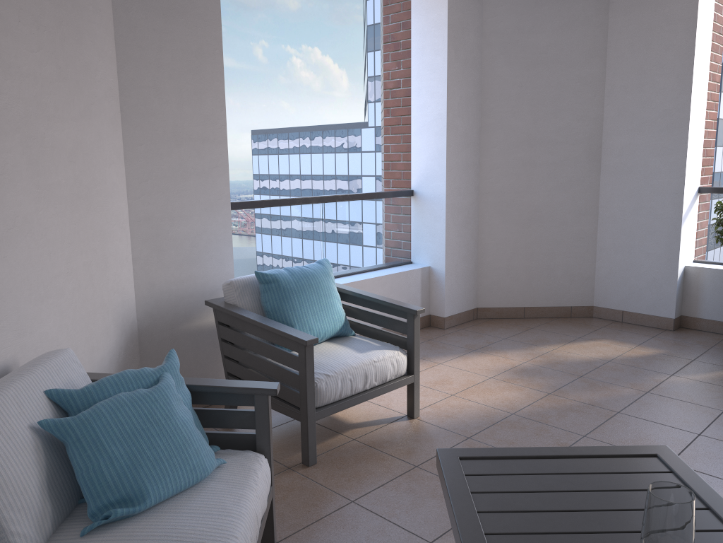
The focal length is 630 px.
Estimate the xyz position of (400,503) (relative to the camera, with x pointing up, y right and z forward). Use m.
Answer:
(-0.92, 0.16, 2.49)

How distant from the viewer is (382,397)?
11.8ft

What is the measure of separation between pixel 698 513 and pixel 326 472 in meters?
1.57

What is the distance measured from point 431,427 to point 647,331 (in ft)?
8.36

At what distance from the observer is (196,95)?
128 inches

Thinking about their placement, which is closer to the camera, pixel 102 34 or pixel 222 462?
pixel 222 462

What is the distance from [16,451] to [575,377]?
319 cm

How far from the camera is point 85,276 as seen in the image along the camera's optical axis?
8.44 feet

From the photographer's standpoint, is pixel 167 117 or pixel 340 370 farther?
pixel 167 117

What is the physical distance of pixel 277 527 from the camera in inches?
92.2

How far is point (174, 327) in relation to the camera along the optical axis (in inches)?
130

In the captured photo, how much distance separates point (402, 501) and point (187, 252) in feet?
5.54

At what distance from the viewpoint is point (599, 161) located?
201 inches

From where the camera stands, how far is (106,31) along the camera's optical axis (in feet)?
9.25

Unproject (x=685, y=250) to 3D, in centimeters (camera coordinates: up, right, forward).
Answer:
(16, 251, 486)

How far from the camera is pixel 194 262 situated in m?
3.35

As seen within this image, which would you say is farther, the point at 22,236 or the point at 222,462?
the point at 22,236

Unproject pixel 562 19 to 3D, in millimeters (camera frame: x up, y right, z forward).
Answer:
(1973, 1575, 4909)

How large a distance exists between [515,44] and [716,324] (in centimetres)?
267

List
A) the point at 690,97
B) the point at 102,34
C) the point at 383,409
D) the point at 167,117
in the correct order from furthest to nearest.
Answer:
1. the point at 690,97
2. the point at 383,409
3. the point at 167,117
4. the point at 102,34

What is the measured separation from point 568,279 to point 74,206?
4.02 m

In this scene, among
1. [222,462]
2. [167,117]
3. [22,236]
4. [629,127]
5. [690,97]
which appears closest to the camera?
[222,462]

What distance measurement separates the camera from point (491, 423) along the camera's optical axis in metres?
3.23
